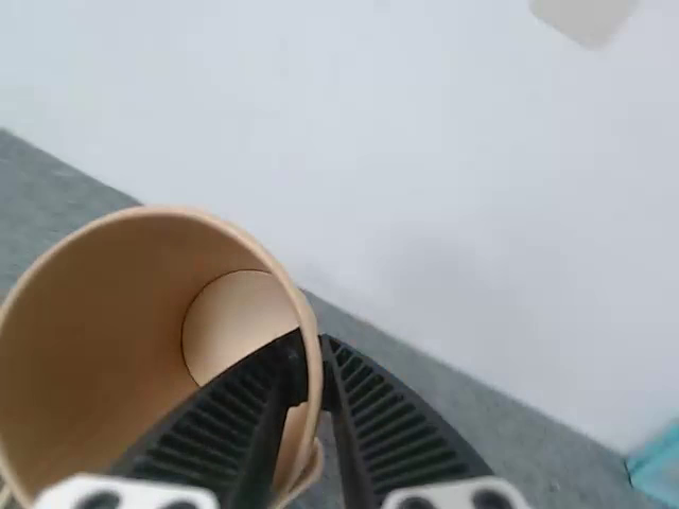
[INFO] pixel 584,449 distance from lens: 49 centimetres.
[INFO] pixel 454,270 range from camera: 46 centimetres.
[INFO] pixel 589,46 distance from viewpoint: 32 centimetres.
